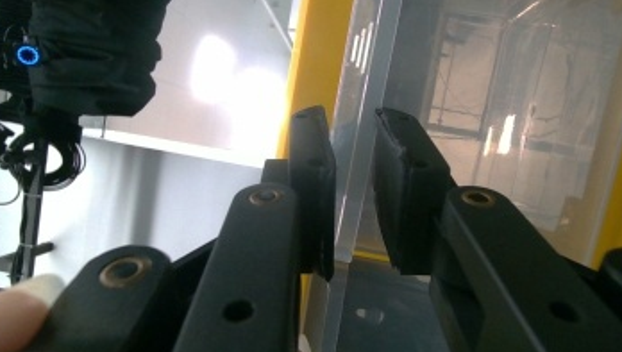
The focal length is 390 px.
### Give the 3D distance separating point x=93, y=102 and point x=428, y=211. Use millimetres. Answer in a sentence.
Measured point to point, point x=93, y=102 and point x=428, y=211 are 1535 millimetres apart.

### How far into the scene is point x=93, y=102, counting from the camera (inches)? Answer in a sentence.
The depth of point x=93, y=102 is 54.3 inches.

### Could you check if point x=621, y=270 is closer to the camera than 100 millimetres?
Yes

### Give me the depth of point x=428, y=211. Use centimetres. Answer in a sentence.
The camera is separated from point x=428, y=211 by 8.7 centimetres.

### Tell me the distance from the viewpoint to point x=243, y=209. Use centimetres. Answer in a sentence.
The camera sees point x=243, y=209 at a depth of 7.9 centimetres.

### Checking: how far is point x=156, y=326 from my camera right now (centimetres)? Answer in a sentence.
The depth of point x=156, y=326 is 6.1 centimetres.

